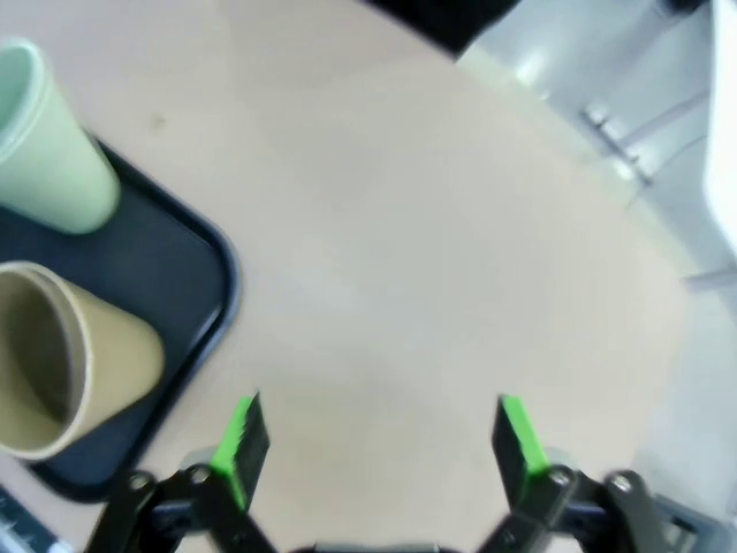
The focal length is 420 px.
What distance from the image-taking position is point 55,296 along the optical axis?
0.146 meters

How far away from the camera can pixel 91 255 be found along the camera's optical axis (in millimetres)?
285

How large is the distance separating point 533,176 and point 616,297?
0.158 metres

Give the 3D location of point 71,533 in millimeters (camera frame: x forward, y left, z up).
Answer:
(250, 258, -210)

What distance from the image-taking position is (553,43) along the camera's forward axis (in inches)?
61.75

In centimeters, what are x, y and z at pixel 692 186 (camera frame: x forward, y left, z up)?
(163.2, -164.2, 53.6)

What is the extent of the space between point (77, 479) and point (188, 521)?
0.279 meters

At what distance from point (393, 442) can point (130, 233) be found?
272 mm

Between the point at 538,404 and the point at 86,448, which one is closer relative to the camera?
the point at 86,448

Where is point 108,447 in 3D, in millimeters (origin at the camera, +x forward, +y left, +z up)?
(271, 208, -124)

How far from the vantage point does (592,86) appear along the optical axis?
62.42 inches

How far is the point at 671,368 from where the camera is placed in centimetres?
40.9

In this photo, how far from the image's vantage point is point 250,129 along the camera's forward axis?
0.329m

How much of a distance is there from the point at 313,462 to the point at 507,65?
169.6cm

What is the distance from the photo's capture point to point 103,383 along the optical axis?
15.4 cm

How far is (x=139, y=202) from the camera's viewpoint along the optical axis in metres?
0.299

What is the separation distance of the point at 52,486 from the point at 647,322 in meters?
0.612

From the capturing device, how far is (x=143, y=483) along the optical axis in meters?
0.086

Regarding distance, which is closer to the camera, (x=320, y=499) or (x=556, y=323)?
(x=320, y=499)

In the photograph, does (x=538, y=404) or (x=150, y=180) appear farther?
(x=538, y=404)

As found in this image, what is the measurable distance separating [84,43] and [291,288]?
343mm
